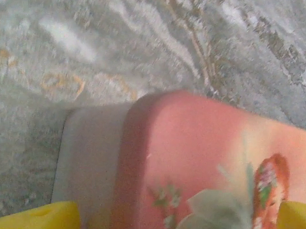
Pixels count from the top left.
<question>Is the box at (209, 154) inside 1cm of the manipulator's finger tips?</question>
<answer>nope</answer>
